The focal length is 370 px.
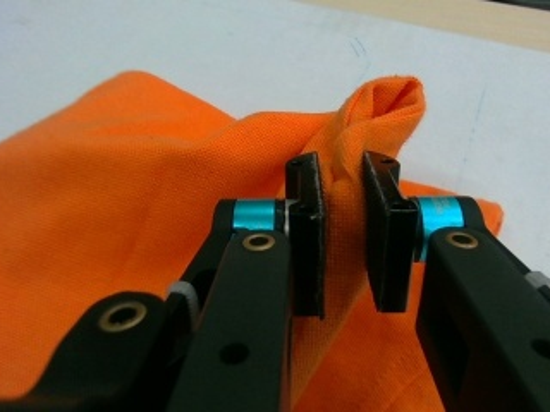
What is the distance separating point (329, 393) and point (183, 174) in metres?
0.11

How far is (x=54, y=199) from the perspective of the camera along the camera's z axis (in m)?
0.18

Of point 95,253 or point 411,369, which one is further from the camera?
point 95,253

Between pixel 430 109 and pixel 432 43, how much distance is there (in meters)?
0.06

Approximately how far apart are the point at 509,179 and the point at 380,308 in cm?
13.2

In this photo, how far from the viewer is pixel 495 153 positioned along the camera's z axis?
186 millimetres

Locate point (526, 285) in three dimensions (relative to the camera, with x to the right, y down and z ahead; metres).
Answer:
(0.043, 0.014, 0.060)

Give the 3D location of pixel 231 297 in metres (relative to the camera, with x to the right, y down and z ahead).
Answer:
(-0.007, 0.015, 0.062)

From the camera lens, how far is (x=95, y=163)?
0.573 feet

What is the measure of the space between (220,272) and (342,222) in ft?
0.16

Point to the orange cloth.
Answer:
(378, 107)

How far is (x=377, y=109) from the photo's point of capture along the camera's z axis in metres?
0.14

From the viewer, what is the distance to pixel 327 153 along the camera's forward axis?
0.431 feet

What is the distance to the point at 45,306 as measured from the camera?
6.68 inches

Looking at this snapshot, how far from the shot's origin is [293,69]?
243mm

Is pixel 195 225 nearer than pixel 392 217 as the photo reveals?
No

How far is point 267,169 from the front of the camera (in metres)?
0.16

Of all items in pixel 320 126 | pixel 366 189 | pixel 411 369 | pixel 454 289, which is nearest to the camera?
pixel 454 289
